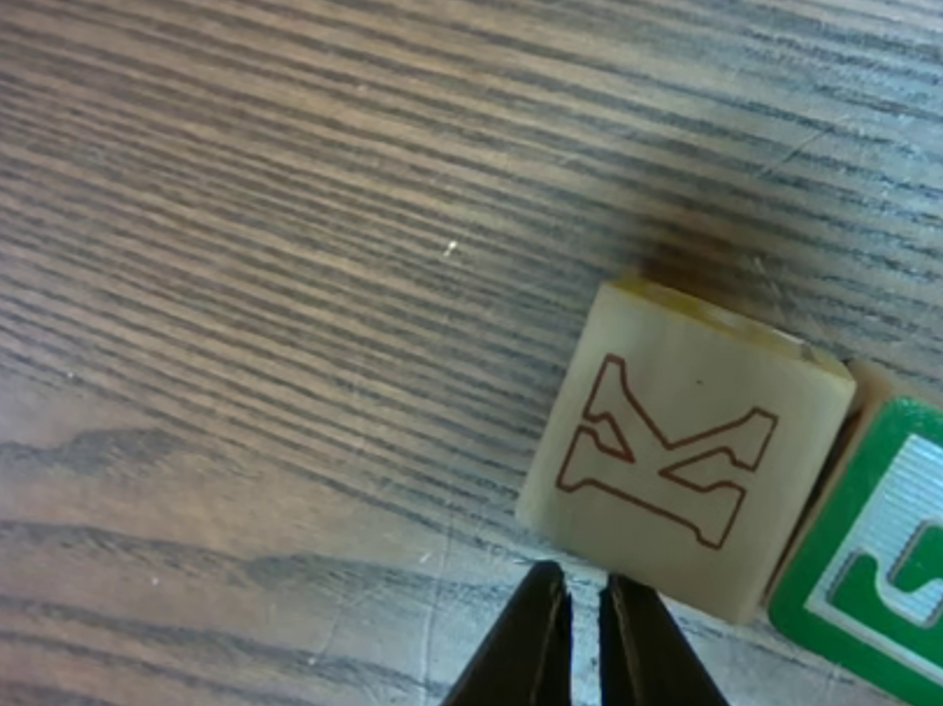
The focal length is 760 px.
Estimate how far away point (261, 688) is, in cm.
13.2
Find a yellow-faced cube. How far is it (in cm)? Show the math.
Position in the image: (704, 402)
Edges: (560, 393), (806, 498)
Size in the image = sqrt((806 - 560)**2 + (498 - 393)**2) = 267 px
True size ~ 2.9 cm
Depth = focal length * true size / size in the image = 760 * 2.9 / 267 = 8.3 cm
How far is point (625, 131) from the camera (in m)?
0.11
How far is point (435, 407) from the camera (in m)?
0.12
